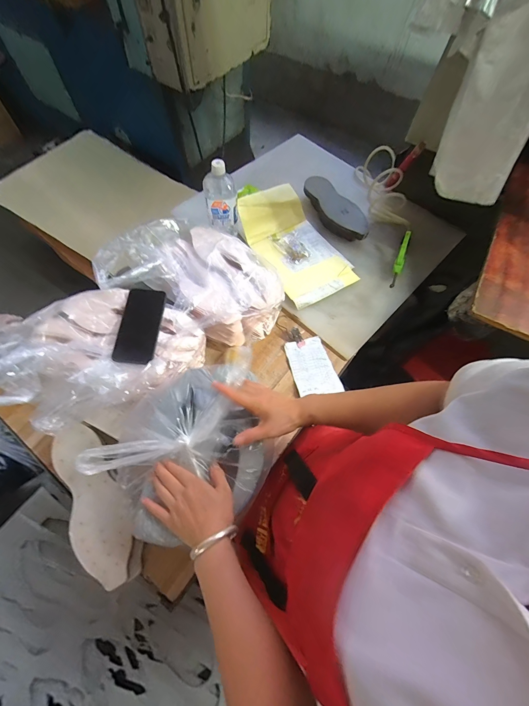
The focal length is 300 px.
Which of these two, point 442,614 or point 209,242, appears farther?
point 209,242

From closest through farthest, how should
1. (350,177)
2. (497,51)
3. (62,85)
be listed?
(497,51)
(350,177)
(62,85)

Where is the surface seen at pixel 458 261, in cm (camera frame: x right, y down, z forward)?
(64.8, -30.7, 99.4)

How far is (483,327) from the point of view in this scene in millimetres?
575

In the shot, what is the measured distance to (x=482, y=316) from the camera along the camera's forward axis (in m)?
0.550

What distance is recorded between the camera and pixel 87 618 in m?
0.709

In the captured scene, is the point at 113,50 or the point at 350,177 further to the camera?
the point at 113,50

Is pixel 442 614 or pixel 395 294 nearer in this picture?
pixel 442 614

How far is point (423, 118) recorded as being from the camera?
0.860 m

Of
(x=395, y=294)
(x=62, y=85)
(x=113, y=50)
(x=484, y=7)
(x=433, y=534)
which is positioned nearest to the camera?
(x=433, y=534)

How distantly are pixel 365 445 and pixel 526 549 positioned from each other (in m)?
0.148

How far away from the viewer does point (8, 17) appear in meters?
1.279

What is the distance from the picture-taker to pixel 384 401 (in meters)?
0.430

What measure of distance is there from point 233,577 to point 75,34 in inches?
71.92

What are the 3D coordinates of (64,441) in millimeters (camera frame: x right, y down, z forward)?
(-387, 170, 574)

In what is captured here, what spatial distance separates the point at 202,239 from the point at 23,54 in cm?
173.3

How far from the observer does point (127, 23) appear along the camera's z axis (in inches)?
36.95

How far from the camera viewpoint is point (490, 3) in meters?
0.396

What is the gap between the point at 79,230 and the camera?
147.2cm

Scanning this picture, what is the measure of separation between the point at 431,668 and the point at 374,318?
2.268 feet

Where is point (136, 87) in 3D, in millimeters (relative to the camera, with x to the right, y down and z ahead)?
(-535, -1105, 1239)

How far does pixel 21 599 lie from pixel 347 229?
1.244m

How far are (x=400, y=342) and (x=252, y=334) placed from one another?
0.391 metres
